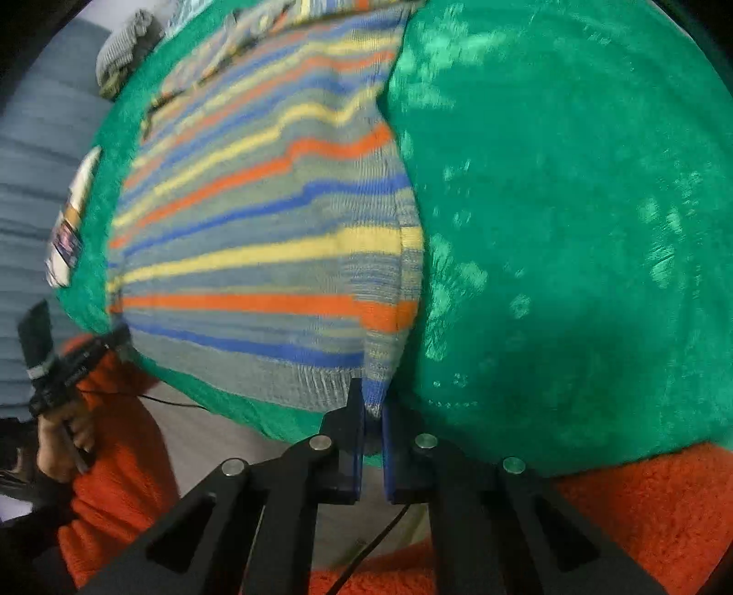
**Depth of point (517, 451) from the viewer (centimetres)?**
10 centimetres

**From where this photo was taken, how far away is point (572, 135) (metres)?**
0.08 metres

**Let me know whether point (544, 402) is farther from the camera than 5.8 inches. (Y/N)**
N

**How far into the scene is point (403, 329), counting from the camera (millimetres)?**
102 millimetres

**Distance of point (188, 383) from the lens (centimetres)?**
17 centimetres

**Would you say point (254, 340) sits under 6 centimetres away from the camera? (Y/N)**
N

